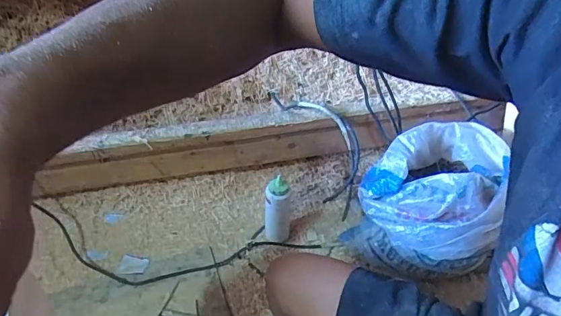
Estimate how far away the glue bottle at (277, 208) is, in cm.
90.1
